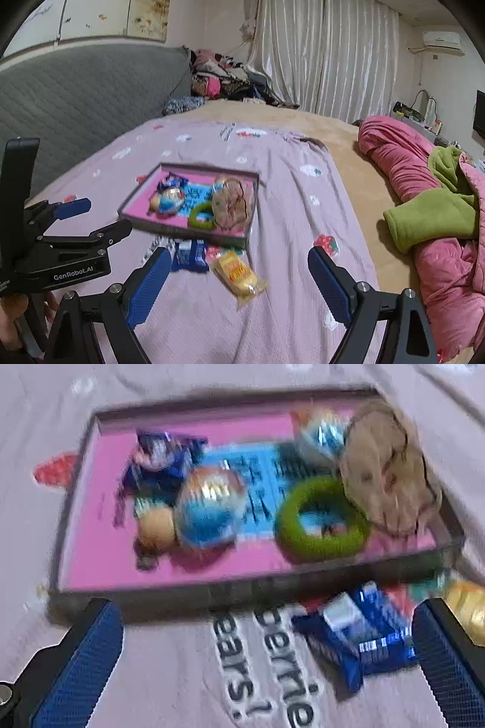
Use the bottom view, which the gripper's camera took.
### Tell me how long the brown cookie pack @ 385,467 is, end to end. In inches, please. A rough figure will do.
around 4 inches

### Looking at this photo, is the blue wrapper @ 165,458 or the shallow tray @ 236,594 farther from where the picture was taken?
the blue wrapper

### Depth check: which is nearer the camera, the brown cookie pack @ 385,467 or the blue snack pack @ 360,634?
the blue snack pack

